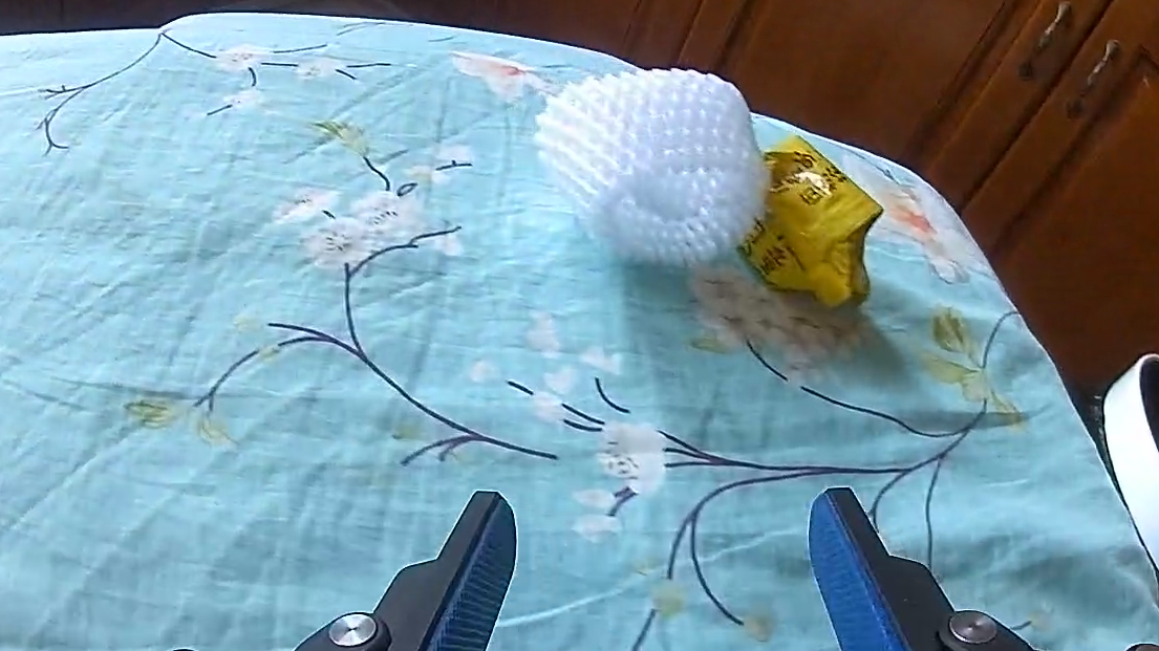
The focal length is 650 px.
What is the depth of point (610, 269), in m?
0.248
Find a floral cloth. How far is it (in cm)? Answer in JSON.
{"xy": [183, 327], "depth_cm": 16.8}
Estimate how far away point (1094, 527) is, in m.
0.242
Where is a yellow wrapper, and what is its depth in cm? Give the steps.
Location: (807, 238)
Opposite edges: (799, 291), (832, 163)
Apparent span = √((832 - 799)² + (291 - 163)²) = 132 px
True span ≈ 5.6 cm
Distance = focal length · true span / apparent span = 650 · 5.6 / 132 = 27.6 cm
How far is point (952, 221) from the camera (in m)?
0.378
